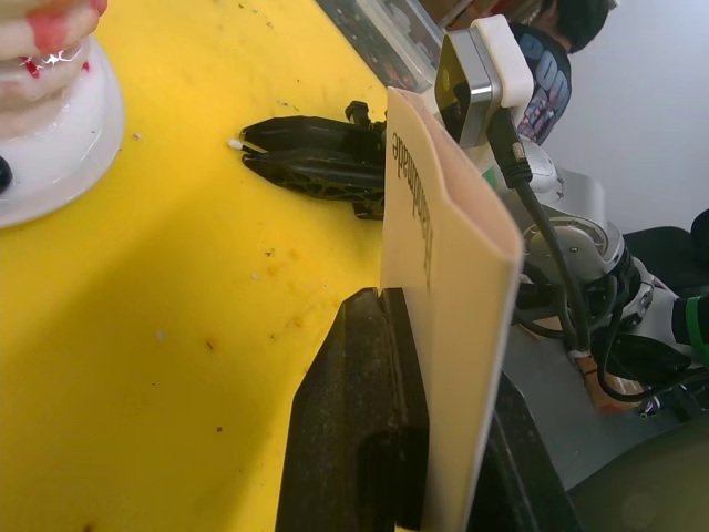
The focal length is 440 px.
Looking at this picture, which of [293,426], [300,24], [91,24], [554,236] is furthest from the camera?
[300,24]

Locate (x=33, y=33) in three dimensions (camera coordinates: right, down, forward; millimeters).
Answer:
(-76, -55, 102)

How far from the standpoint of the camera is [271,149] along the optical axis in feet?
0.714

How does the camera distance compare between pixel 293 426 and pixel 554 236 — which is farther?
pixel 554 236

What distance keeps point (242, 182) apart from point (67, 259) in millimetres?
89

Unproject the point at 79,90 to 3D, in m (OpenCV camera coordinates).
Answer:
(-0.092, -0.058, 0.144)

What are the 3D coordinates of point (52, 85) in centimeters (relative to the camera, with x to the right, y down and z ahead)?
(-8.4, -5.0, 12.0)

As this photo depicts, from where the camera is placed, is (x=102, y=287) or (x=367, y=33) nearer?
(x=102, y=287)

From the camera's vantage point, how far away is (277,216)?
0.705 feet

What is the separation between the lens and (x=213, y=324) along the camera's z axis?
0.160 meters

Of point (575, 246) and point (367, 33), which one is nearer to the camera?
point (575, 246)

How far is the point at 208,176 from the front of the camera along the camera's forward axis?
7.62 inches

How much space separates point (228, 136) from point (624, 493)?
0.273 metres

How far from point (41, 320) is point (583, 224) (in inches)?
10.30

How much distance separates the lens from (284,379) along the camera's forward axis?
0.562 ft

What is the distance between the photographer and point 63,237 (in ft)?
0.453

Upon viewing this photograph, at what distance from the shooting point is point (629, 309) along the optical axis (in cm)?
29.9

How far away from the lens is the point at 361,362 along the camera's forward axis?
6.5 cm

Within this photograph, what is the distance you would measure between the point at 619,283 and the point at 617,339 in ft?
0.161

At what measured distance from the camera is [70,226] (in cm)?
14.1

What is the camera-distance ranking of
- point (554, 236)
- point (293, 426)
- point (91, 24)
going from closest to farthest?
point (293, 426) → point (91, 24) → point (554, 236)

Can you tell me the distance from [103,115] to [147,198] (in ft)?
0.105

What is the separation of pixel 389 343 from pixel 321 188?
167mm
